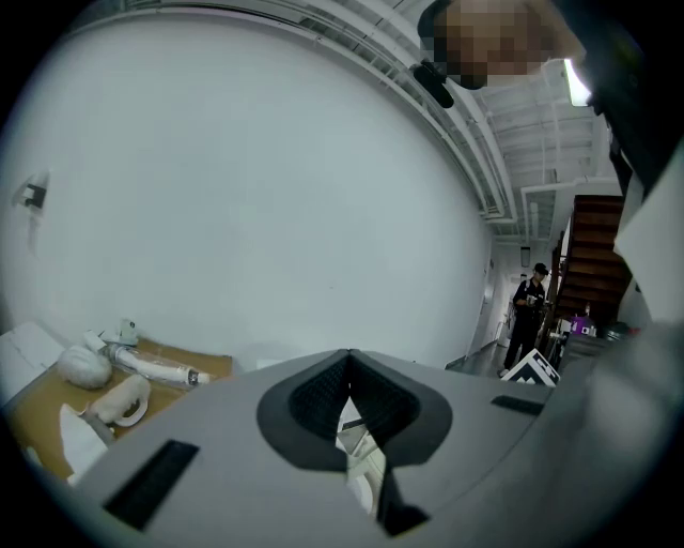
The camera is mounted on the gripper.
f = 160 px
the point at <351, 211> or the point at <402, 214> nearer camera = point at <351, 211>
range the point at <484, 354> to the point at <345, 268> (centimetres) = 415.1
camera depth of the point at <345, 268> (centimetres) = 81.2
